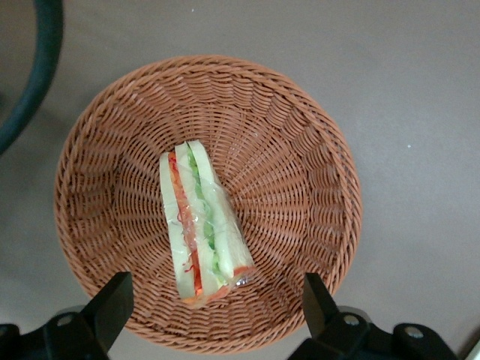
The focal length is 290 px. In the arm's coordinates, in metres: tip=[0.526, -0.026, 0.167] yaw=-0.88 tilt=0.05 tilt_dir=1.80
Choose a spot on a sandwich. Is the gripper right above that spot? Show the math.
Sandwich: at (199, 225)
Where the gripper would land: (231, 234)
Offset right in the image ≈ -0.027 m
Offset up in the image ≈ 0.008 m
Image right, in the arm's axes = (cos(yaw), sin(yaw)) = (cos(-0.88), sin(-0.88)) = (0.637, -0.771)
Image up, in the arm's axes = (-sin(yaw), cos(yaw)) = (0.771, 0.637)
Move = offset right × image right + offset up × image up = -0.027 × (0.637, -0.771) + 0.008 × (0.771, 0.637) = (-0.011, 0.026) m
Goal = tip + move = (0.526, -0.026) + (-0.011, 0.026) = (0.515, 0.000) m
Distance to move = √((-0.011)² + 0.026²) = 0.028 m
Lined up (within 0.02 m)? 0.028 ≥ 0.02, so no
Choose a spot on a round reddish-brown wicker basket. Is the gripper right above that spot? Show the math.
Round reddish-brown wicker basket: at (300, 150)
Where the gripper would land: (231, 234)
Offset right in the image ≈ 0.065 m
Offset up in the image ≈ 0.067 m
Image right, in the arm's axes = (cos(yaw), sin(yaw)) = (cos(-0.88), sin(-0.88)) = (0.637, -0.771)
Image up, in the arm's axes = (-sin(yaw), cos(yaw)) = (0.771, 0.637)
Move = offset right × image right + offset up × image up = 0.065 × (0.637, -0.771) + 0.067 × (0.771, 0.637) = (0.093, -0.007) m
Goal = tip + move = (0.526, -0.026) + (0.093, -0.007) = (0.619, -0.033) m
Distance to move = √(0.093² + (-0.007)²) = 0.093 m
Lined up (within 0.02 m)? 0.093 ≥ 0.02, so no
